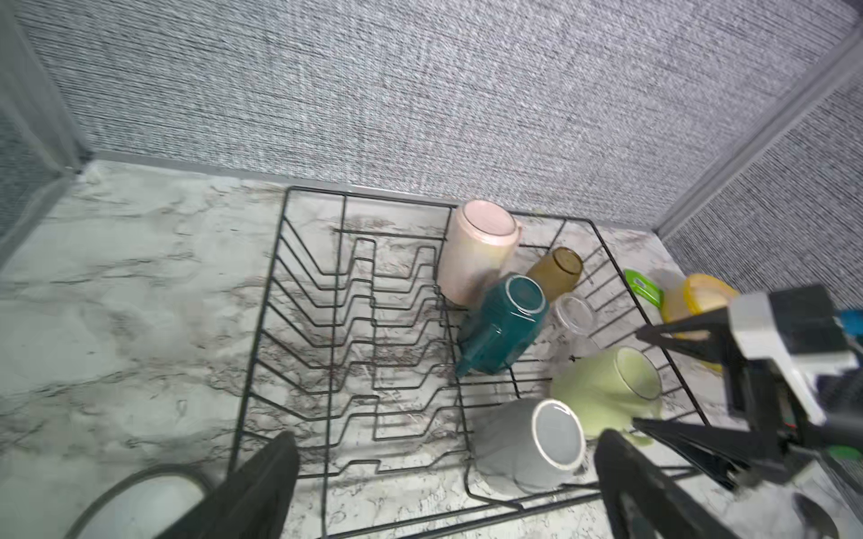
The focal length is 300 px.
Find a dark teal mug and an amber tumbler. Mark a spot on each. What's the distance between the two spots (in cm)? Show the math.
Dark teal mug: at (499, 330), depth ≈ 31.3 cm
Amber tumbler: at (555, 272), depth ≈ 41.3 cm
Gap across the image ≈ 11.2 cm
Depth gap = 41.3 − 31.3 = 10.0 cm
Distance = √(gap across the image² + depth gap²) = √(11.2² + 10.0²) = 15.0 cm
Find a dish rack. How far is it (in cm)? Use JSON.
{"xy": [352, 380], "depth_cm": 35.3}
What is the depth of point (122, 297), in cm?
34.0
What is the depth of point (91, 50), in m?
0.390
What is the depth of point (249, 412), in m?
0.309
